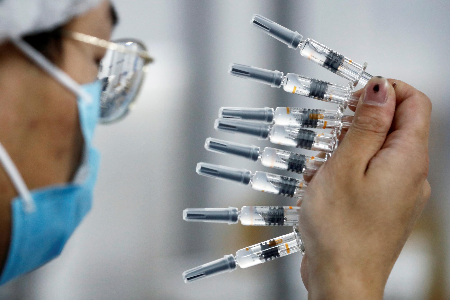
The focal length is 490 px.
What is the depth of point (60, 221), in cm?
20.1
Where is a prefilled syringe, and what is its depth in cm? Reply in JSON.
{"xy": [290, 116], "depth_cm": 23.4}
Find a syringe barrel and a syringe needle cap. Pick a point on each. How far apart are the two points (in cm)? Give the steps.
Syringe barrel: pixel (334, 61), depth ≈ 23.8 cm
Syringe needle cap: pixel (211, 215), depth ≈ 23.4 cm
Offset in the image plane ≈ 9.5 cm
Depth offset = 23.8 − 23.4 = 0.4 cm
Total distance = √(offset in the image plane² + depth offset²) = √(9.5² + 0.4²) = 9.5 cm
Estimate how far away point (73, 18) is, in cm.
19.3
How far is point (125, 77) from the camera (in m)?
0.250
